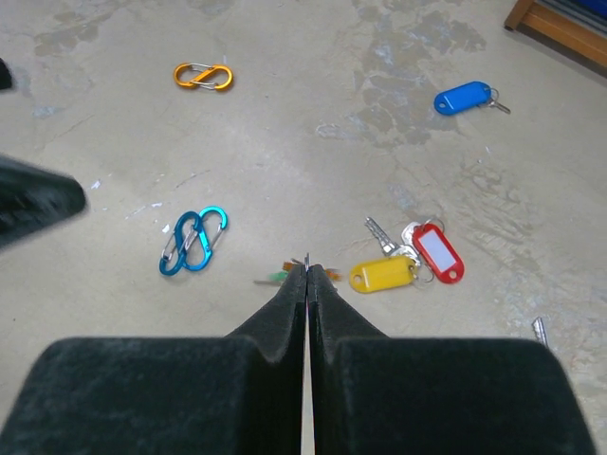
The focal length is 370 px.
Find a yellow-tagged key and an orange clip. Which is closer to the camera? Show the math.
Yellow-tagged key: pixel (389, 272), depth ≈ 27.1 cm
Orange clip: pixel (210, 71), depth ≈ 31.5 cm
Comparison: 27.1 < 31.5
Closer to the camera: yellow-tagged key
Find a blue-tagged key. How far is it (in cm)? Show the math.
Location: (475, 94)
Edges: (435, 99), (498, 97)
Size in pixels = √((498 - 435)² + (99 - 97)²) = 63 px
True size ≈ 5.4 cm
Depth = focal length × true size / size in pixels = 370 × 5.4 / 63 = 31.7 cm
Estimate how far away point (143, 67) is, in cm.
32.4
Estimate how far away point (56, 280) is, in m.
0.280
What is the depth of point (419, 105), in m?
0.309
